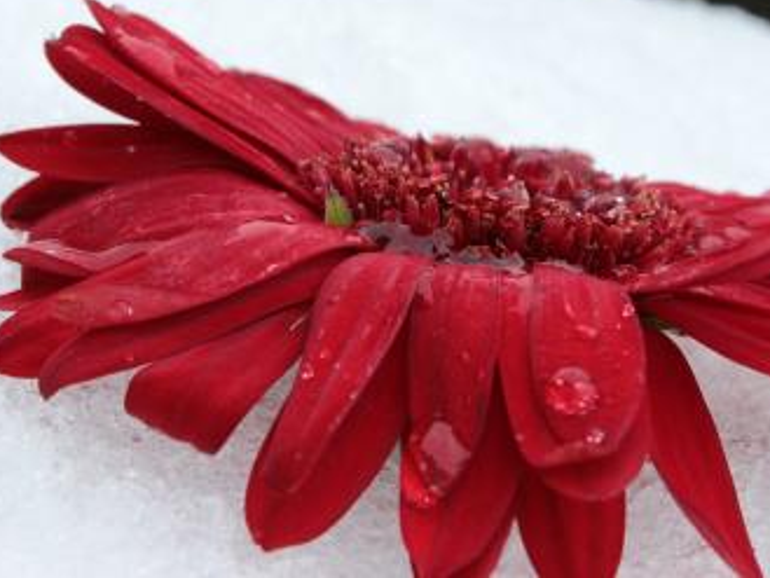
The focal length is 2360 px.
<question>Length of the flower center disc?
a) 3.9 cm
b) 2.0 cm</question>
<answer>a) 3.9 cm</answer>
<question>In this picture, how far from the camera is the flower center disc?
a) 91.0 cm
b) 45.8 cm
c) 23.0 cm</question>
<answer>c) 23.0 cm</answer>
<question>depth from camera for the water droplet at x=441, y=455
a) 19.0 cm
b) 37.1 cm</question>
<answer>a) 19.0 cm</answer>
